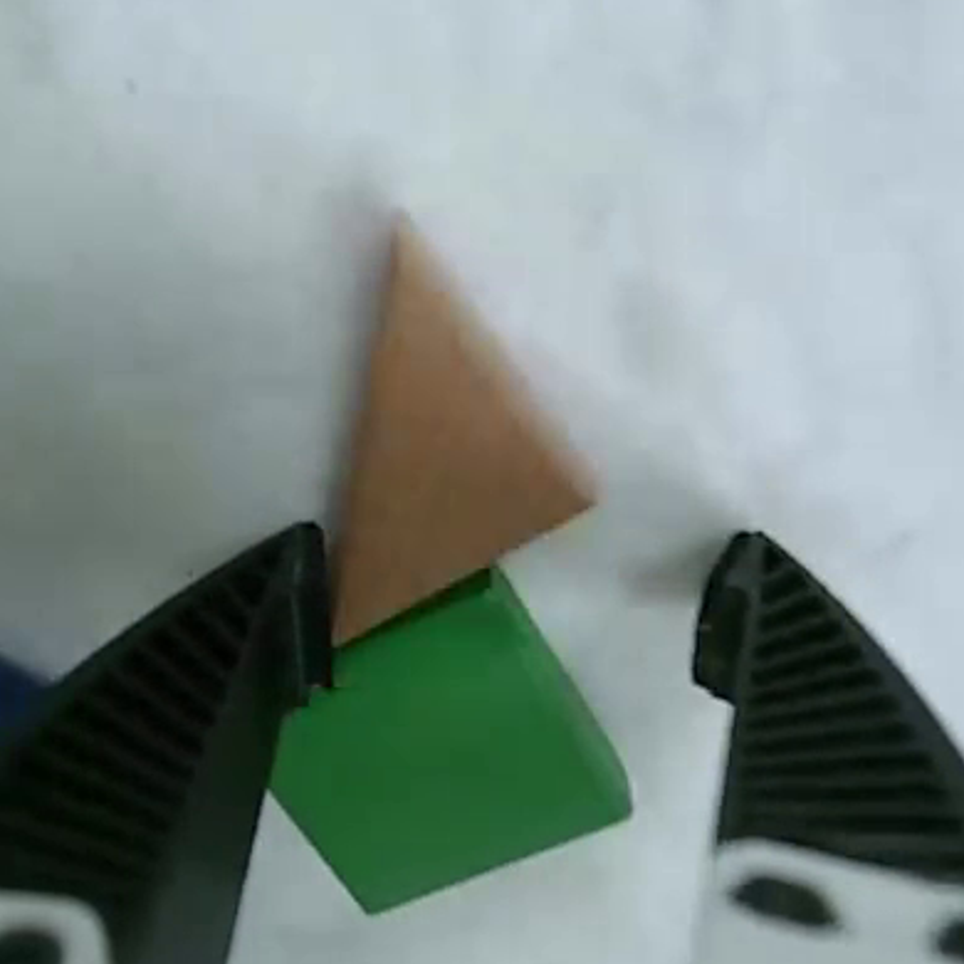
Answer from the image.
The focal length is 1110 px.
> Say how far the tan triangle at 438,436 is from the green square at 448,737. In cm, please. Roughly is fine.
Straight line: 4 centimetres.
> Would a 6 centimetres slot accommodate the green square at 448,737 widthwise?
yes
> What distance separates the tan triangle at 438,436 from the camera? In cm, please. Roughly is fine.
Close to 11 centimetres.
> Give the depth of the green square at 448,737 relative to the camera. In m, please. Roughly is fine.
I'd estimate 0.12 metres.
